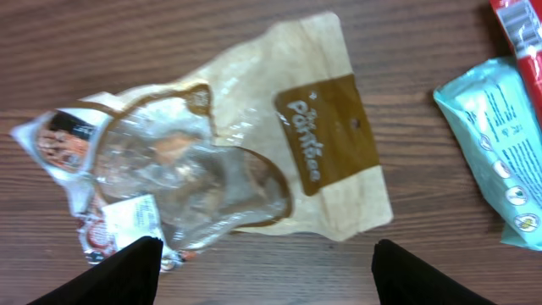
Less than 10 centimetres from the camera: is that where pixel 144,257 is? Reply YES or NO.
YES
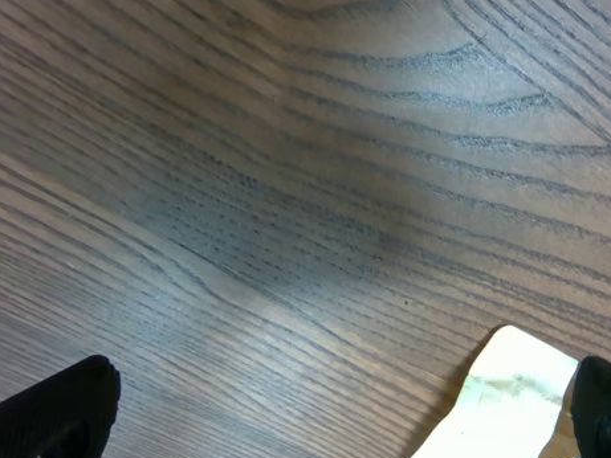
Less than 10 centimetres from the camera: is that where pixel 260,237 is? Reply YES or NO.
NO
